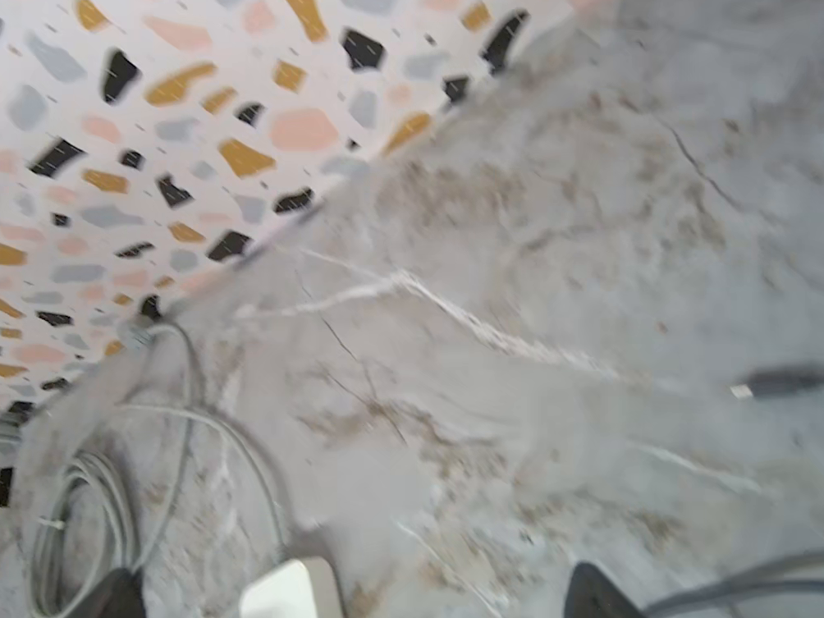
### Compute the x-y correction (end-effector frame, no approach) needed to point the gripper at the white power strip seen at (290, 611). Report lengths in mm. Tell me briefly.
Shift 45 millimetres to the left and 270 millimetres down.

### Along the gripper's pointing direction, how far is the fingertip plane from the white power strip seen at (290, 611) in mm? Tell me briefly.
I'd say 182 millimetres.

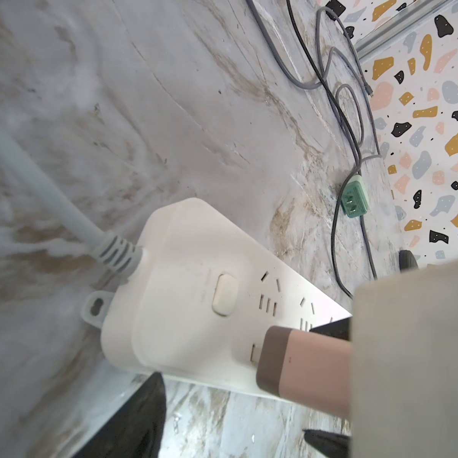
### Compute the x-y correction (end-effector frame, no approach) needed to point the gripper at the white power strip seen at (166, 333). Report lengths in mm. Tell me briefly.
Shift 35 millimetres to the left and 17 millimetres up.

### Along the gripper's pointing direction, how far is the fingertip plane from the green charger seen at (355, 202) in mm? Tell me briefly.
I'd say 248 millimetres.

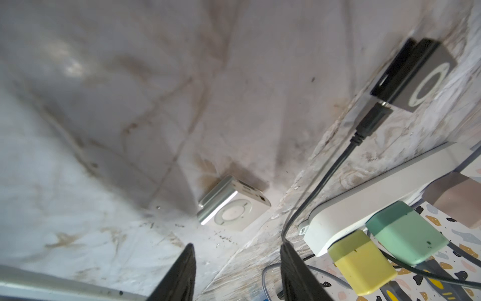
### Compute the x-y correction (end-effector frame, no approach) needed to point the gripper at the yellow charger seen at (368, 271). Report lengths in mm. Tell me briefly.
Shift 135 millimetres to the right and 88 millimetres down.

### Along the gripper's pointing direction, how far is the fingertip plane from the yellow charger seen at (368, 271) in mm? Tell me briefly.
I'd say 42 millimetres.

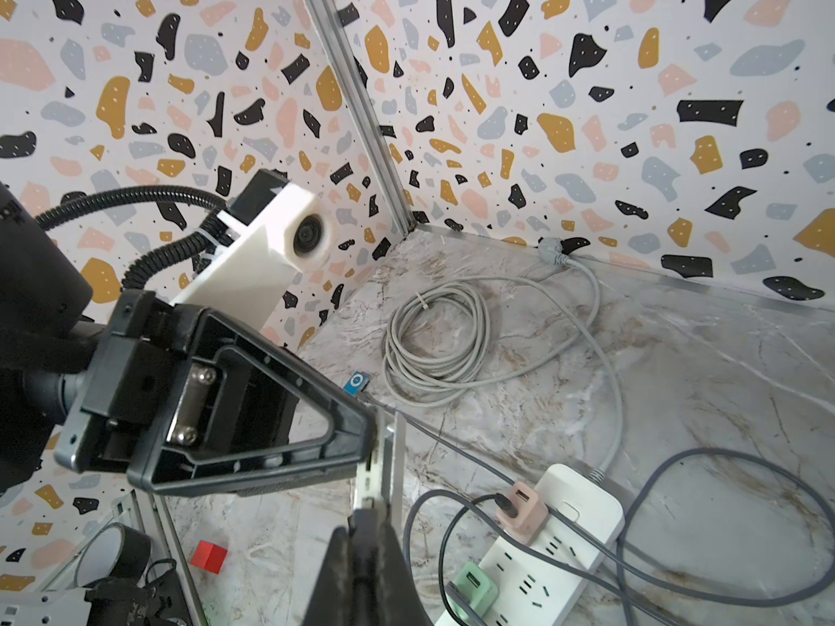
### Compute the x-y correction (end-effector frame, no approach) needed to point the gripper at the white power strip seen at (540, 591). Report lengths in mm. Tell me briefly.
Shift 159 millimetres to the right and 259 millimetres down.

### Along the gripper's pointing direction, how far is the fingertip plane from the white power strip seen at (540, 591) in mm? Tell me briefly.
I'd say 145 millimetres.

